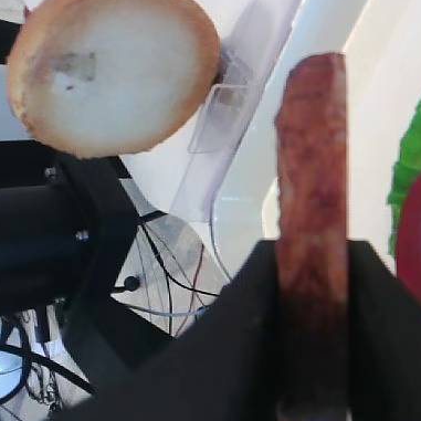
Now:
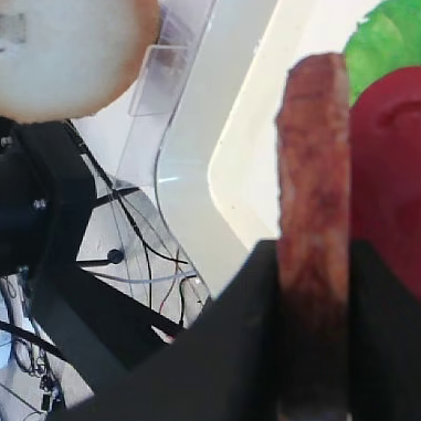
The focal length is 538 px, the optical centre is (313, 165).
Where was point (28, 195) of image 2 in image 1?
[69, 226]
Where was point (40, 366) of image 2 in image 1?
[49, 393]
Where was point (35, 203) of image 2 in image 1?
[78, 235]
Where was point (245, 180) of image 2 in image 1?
hidden
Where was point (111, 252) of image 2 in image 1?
[127, 279]
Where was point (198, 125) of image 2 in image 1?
[257, 163]
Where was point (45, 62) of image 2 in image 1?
[110, 99]
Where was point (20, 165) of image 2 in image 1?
[63, 196]
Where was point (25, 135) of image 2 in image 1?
[70, 166]
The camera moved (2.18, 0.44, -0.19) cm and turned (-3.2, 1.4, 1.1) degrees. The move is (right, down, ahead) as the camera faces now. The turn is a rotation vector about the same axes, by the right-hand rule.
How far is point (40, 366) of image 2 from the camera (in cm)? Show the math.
In image 1: (49, 393)
Lens distortion: small
Corrected for the turn = (49, 393) rotated by (3.2, -1.4, -1.1) degrees = (43, 366)
Parallax in x = 43 − 40 = 3 px, too small to triangulate
Depth ≈ 309.1 cm
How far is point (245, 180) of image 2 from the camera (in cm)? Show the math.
In image 1: hidden, so can't triangulate
Depth ≈ 26.0 cm
